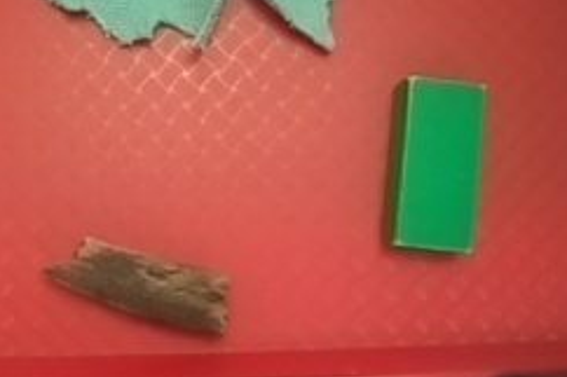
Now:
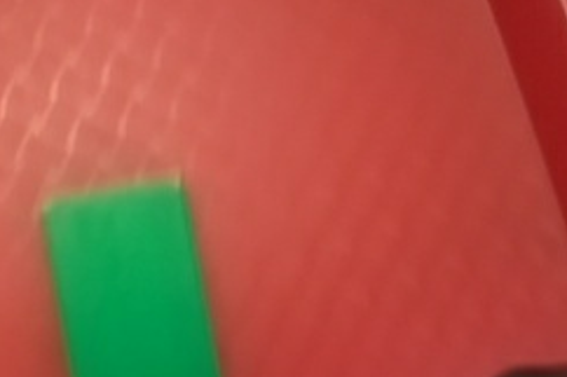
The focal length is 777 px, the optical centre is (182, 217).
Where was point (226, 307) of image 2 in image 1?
[478, 168]
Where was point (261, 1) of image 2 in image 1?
[541, 9]
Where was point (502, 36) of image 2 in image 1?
out of view
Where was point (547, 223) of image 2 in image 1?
out of view
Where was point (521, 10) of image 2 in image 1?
out of view
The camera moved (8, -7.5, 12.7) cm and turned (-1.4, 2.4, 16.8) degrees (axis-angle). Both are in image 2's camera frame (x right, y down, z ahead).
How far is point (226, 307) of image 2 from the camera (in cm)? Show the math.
Same point in image 1: (478, 168)
Lens distortion: small
Without the rotation = (478, 168) rotated by (1.4, -2.4, -16.8) degrees = (414, 72)
Shift in y = 72 − 307 = -235 px
Pixels from centre = 72 − 217 = -145 px
Depth = (focal length × move down − pixels from centre × move ahead) / shift = (777 × (-7.5) − (-145) × 12.7) / (-235) = (-5827.5 − (-1841.5)) / (-235) = -3986 / (-235) = 17.0 cm
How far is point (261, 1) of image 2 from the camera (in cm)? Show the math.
Same point in image 1: (541, 9)
Lens distortion: too large to triangulate
Depth ≈ 17.5 cm
